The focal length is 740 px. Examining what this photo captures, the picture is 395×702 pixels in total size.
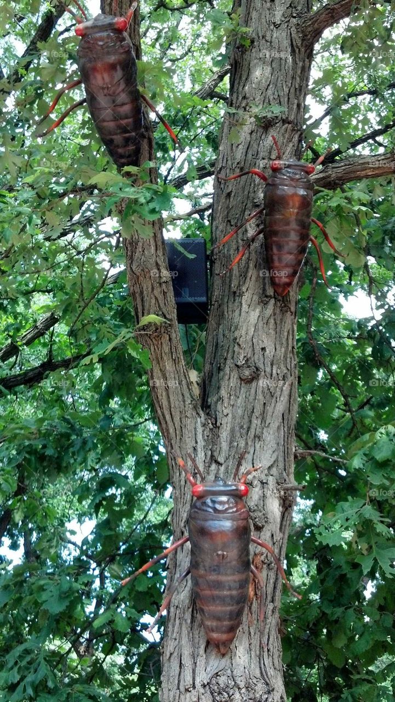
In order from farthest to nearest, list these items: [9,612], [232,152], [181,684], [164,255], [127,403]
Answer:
[127,403] > [9,612] > [232,152] > [164,255] > [181,684]

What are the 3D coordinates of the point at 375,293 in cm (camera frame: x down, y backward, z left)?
(-42, -541, -130)

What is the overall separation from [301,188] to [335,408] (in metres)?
2.43

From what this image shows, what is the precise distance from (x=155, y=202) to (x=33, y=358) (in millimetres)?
5242

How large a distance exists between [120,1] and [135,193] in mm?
1034

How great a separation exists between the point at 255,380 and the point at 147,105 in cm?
124

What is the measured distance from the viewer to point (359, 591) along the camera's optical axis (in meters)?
4.27

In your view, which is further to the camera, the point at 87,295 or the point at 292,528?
the point at 292,528

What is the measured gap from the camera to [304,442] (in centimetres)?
481

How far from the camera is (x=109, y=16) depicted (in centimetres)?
290

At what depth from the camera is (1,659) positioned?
13.8ft

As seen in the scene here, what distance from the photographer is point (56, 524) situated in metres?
5.96

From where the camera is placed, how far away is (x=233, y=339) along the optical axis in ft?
10.9

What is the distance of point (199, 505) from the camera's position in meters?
2.68

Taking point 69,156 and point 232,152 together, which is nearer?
point 232,152

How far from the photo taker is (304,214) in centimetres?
321

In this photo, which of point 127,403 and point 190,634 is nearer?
point 190,634

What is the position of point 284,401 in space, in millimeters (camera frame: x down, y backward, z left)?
(217, -3219, -377)

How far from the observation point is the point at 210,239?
14.5ft

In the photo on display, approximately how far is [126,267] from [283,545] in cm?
134

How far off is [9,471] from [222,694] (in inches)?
82.5

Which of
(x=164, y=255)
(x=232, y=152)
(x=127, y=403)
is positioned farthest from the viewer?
(x=127, y=403)

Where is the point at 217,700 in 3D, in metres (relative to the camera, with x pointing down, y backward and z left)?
(1.20, -2.55, -0.07)
